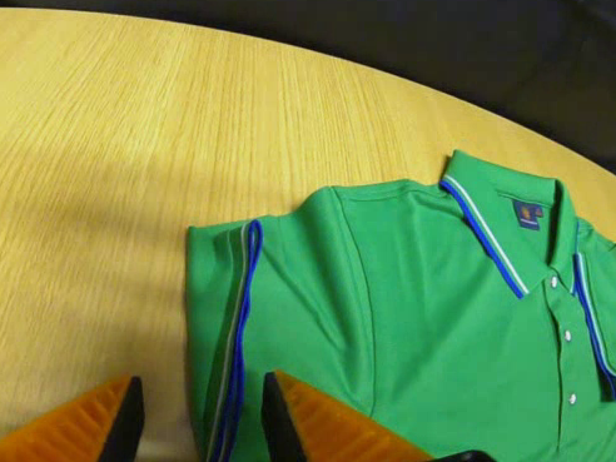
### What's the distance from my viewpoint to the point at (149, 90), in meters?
roughly 0.215 m

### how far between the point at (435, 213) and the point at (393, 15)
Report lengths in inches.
roughly 7.6 in

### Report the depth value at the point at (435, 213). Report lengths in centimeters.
roughly 24.0 cm

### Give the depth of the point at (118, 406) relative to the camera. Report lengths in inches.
roughly 4.2 in

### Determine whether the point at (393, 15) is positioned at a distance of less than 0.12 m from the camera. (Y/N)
N

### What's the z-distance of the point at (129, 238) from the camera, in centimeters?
roughly 15.9 cm

